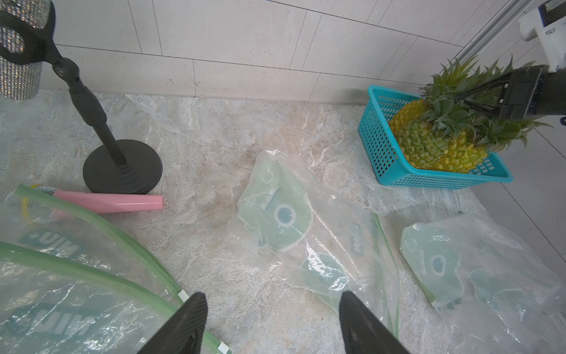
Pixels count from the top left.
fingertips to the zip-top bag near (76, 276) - 8.0 inches
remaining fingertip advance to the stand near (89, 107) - 7.4 inches
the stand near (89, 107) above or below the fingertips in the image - above
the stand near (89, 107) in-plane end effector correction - 8.7 inches left, 2.3 inches up
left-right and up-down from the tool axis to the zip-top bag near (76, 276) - 7.2 inches left, 2.5 inches down
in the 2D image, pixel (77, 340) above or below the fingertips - below
